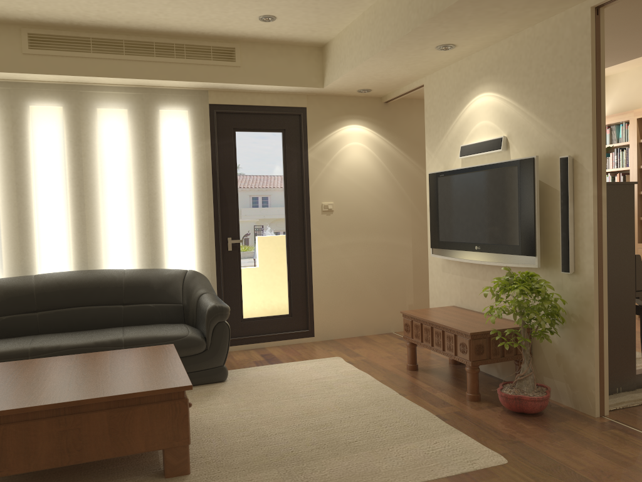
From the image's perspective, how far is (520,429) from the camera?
3368 millimetres

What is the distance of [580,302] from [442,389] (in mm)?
1205

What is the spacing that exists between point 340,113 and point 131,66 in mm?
2140

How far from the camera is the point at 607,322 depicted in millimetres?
3525

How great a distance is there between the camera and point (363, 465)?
2.94 metres

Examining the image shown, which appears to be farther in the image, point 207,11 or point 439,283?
point 439,283

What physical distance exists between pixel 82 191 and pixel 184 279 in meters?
1.22

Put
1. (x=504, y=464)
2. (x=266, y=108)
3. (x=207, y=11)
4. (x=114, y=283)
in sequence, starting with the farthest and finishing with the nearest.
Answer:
(x=266, y=108), (x=114, y=283), (x=207, y=11), (x=504, y=464)

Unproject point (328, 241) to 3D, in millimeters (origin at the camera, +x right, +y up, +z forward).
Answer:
(77, -3, 5930)

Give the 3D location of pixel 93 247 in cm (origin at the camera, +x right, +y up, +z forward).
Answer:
(-209, -6, 512)

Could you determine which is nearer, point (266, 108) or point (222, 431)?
point (222, 431)

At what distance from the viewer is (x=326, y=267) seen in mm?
5931

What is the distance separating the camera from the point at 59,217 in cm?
501

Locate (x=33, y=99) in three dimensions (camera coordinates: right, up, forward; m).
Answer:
(-2.54, 1.25, 4.91)

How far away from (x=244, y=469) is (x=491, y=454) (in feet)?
4.39

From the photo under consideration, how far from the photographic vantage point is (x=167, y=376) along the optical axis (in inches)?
120

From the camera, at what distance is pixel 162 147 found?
17.4 feet

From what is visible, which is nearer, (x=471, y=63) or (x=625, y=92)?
(x=471, y=63)

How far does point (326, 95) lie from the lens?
5873 mm

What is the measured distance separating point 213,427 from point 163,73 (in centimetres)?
315

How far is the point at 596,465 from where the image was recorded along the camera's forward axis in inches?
113

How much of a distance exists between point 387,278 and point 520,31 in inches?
119

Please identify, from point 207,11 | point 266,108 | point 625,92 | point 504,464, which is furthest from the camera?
point 625,92
